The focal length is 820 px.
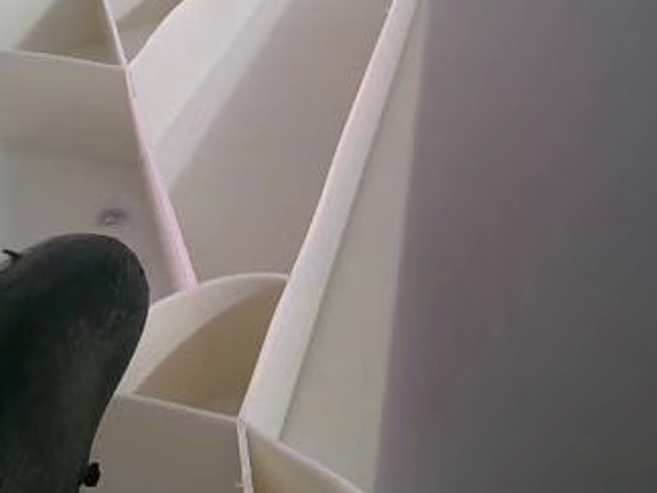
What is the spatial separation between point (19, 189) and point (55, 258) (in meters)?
0.160

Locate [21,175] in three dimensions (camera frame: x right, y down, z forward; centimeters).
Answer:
(-9.2, -2.2, 24.2)

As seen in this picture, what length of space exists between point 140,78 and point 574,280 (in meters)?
0.202

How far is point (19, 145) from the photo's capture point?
25.5 cm

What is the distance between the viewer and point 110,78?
0.778 ft

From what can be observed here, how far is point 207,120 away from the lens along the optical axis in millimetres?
246

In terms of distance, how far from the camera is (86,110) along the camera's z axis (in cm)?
24.5

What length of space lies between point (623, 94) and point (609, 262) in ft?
0.039

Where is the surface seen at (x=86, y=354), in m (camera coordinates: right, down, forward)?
(-0.023, 0.010, 0.079)

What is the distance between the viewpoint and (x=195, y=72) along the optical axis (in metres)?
0.265

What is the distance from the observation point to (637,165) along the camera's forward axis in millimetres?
52

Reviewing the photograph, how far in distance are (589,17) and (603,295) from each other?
1.9 cm

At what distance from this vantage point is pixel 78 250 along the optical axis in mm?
91

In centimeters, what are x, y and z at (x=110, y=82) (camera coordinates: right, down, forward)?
(-6.5, -4.9, 23.8)

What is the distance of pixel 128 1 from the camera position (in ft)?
1.007

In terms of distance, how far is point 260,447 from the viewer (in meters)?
0.123
